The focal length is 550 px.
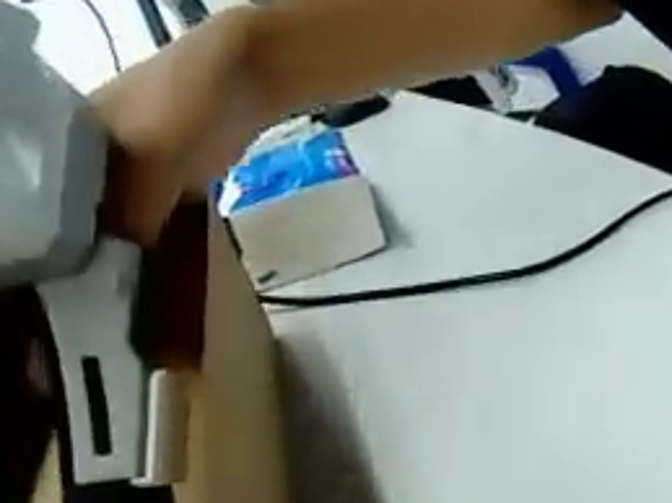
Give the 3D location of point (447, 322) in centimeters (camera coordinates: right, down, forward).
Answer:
(5.3, 3.3, 25.5)

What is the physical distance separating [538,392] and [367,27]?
0.543 ft

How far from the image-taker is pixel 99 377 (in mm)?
130

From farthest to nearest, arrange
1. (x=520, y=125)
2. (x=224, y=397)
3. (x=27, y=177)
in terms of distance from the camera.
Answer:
(x=520, y=125), (x=224, y=397), (x=27, y=177)

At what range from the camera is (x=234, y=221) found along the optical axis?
1.042ft

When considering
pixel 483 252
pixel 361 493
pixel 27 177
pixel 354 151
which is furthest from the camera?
pixel 354 151

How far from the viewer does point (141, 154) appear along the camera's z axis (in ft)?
0.551

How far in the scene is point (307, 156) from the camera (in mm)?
356

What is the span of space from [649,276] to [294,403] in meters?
0.182

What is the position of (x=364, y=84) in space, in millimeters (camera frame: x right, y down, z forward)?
(15, -76, 241)

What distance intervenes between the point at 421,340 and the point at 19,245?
18.2cm

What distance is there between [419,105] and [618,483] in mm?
572

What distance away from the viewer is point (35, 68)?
0.388 ft

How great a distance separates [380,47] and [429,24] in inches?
1.14

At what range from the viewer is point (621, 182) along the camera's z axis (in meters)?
0.325

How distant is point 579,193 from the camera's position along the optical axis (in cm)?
33.2

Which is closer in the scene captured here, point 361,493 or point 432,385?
point 361,493

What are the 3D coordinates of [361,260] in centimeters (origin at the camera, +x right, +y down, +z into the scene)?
(1.6, 0.5, 34.0)

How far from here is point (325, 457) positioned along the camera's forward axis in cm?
20.1

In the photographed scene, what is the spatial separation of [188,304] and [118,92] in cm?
8.2

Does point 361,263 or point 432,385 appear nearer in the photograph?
point 432,385

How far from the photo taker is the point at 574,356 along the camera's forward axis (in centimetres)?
20.8
